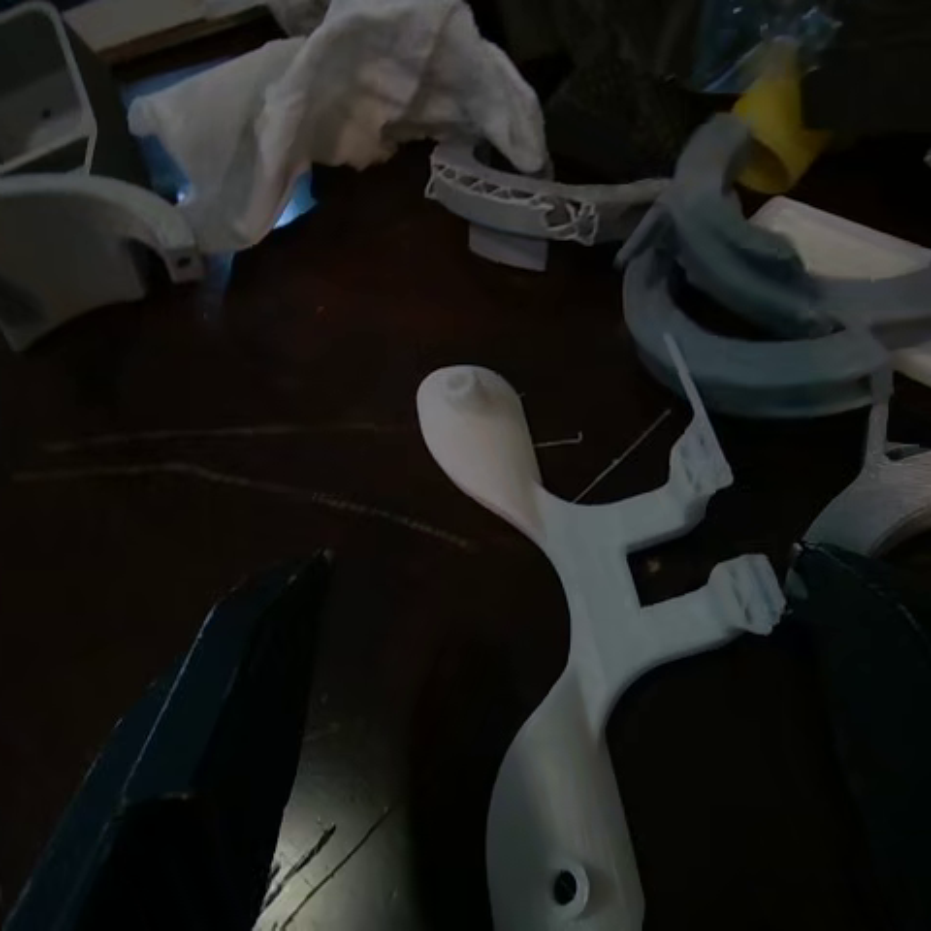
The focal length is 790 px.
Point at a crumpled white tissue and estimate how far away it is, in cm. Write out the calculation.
Pixel: (363, 80)
Edge pixels: (168, 153), (511, 61)
Apparent size = sqrt((511 - 168)^2 + (153 - 61)^2) = 355 px
Real size ≈ 8.2 cm
Distance from the camera = focal length * real size / apparent size = 790 * 8.2 / 355 = 18.2 cm
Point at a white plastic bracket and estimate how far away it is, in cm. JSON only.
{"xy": [567, 584], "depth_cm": 12.2}
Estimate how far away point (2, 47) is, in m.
0.225
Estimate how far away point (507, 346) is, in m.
0.169
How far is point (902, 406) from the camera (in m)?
0.136
